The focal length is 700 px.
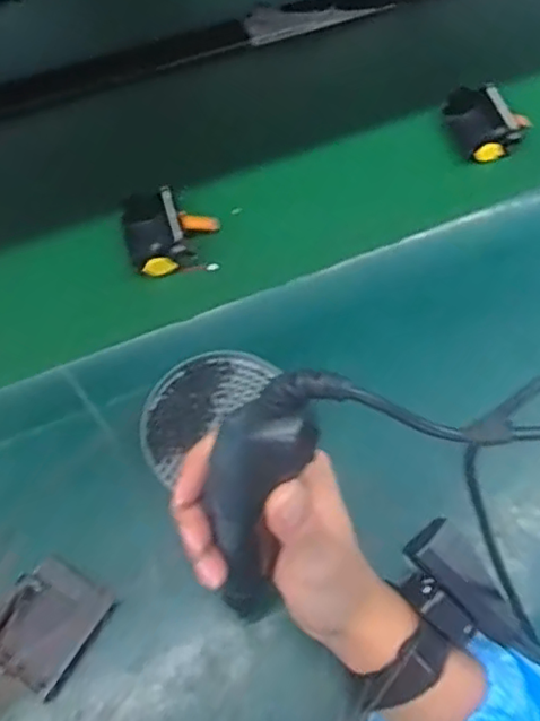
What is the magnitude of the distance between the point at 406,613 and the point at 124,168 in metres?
0.50

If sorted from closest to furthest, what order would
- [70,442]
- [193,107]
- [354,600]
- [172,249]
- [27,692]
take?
[354,600] < [27,692] < [70,442] < [172,249] < [193,107]

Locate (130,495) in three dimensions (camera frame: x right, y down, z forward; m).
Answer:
(-0.097, 0.093, 0.497)

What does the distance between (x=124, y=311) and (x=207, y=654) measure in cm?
28.0

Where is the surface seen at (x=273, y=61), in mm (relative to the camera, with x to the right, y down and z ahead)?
(4, -322, 741)

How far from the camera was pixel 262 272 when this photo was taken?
0.62 metres

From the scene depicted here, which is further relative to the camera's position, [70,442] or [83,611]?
[70,442]

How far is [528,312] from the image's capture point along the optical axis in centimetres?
56.3

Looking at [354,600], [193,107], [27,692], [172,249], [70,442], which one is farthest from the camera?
[193,107]

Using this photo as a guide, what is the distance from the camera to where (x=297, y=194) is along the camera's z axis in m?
0.62

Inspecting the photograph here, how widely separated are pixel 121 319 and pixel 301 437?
346mm

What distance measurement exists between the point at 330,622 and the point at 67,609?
0.20m

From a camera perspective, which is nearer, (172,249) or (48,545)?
(48,545)

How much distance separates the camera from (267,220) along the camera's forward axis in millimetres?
617

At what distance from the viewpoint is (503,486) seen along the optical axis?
0.51 meters

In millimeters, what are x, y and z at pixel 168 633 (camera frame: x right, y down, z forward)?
(-66, 178, 472)

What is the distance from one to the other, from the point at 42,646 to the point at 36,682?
2.0cm

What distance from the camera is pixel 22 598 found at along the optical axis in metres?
0.47

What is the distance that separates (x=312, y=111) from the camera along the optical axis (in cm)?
74.5

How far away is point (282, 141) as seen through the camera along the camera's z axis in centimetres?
73.9

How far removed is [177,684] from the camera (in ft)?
1.51

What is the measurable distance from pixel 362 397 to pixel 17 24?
2.295ft

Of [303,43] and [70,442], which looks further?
[303,43]
